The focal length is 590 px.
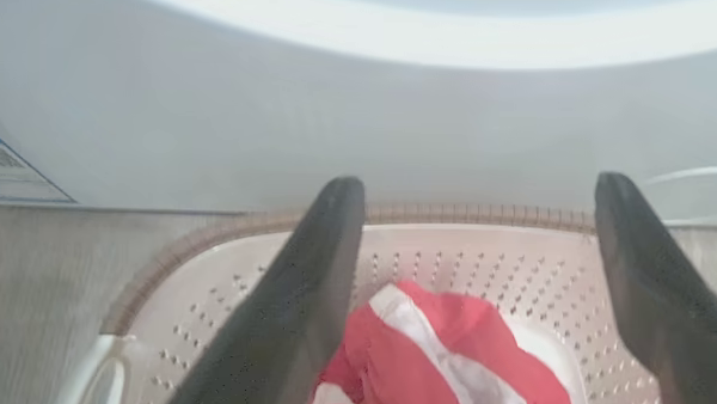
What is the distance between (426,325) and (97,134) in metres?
0.205

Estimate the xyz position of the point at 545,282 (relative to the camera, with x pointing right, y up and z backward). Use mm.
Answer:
(115, -51, -351)

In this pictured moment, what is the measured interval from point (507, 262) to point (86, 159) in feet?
0.823

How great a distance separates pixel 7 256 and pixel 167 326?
0.717 ft

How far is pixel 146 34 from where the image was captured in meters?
0.259

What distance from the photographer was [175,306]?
0.334 meters

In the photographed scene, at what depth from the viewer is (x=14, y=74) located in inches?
11.71

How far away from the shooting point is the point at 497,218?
1.042 feet

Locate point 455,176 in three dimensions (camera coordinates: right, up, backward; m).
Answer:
(0.060, 0.016, -0.359)

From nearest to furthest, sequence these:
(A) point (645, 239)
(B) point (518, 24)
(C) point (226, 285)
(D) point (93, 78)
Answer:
(A) point (645, 239) → (B) point (518, 24) → (D) point (93, 78) → (C) point (226, 285)

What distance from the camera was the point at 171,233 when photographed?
0.483 meters

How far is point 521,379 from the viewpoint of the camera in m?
0.326

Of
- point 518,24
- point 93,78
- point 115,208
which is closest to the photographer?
point 518,24

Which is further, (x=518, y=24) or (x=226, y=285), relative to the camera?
(x=226, y=285)

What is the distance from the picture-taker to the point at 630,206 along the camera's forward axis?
0.080 meters

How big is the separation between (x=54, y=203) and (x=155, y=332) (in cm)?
17.4

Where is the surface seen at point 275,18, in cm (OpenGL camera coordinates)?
(-3.3, 7.5, -24.8)

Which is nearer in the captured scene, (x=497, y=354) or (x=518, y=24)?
(x=518, y=24)

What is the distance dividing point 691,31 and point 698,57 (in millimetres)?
14

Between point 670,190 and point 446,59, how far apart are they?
214 mm

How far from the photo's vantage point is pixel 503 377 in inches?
12.34

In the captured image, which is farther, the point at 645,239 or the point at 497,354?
the point at 497,354

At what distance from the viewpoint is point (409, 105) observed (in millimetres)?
291
